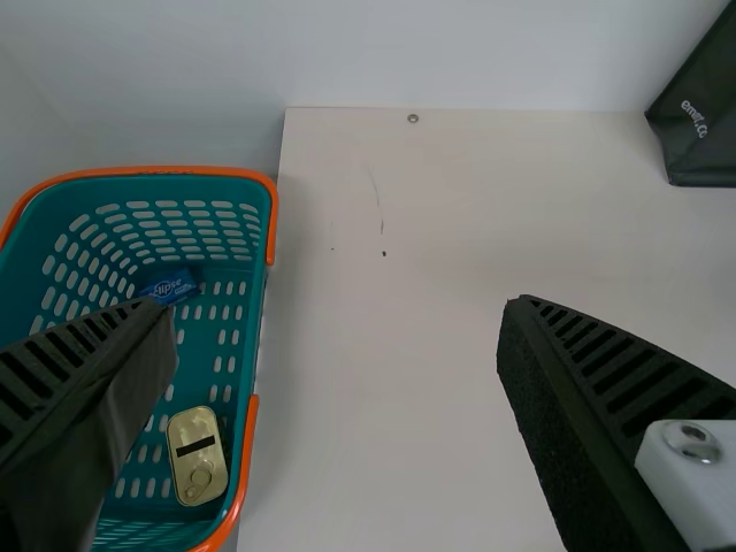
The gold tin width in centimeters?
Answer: 5.7
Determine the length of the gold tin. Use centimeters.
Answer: 9.9
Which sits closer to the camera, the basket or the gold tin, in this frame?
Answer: gold tin
